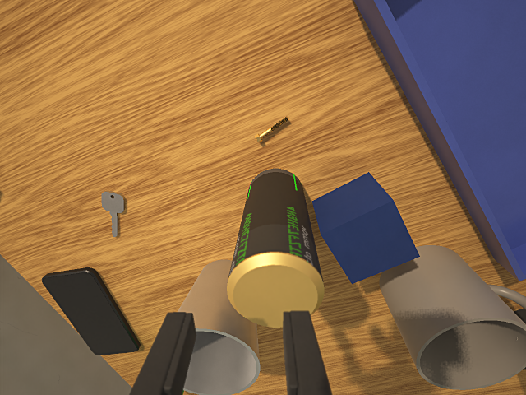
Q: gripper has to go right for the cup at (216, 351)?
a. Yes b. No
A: b. No
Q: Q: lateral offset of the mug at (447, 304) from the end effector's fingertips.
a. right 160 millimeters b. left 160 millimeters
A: a. right 160 millimeters
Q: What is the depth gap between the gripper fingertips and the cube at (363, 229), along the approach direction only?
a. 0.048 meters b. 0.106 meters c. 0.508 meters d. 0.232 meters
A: b. 0.106 meters
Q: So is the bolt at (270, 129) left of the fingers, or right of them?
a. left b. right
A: b. right
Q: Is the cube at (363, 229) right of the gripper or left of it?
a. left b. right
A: b. right
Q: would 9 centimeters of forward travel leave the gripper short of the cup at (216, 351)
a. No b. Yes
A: b. Yes
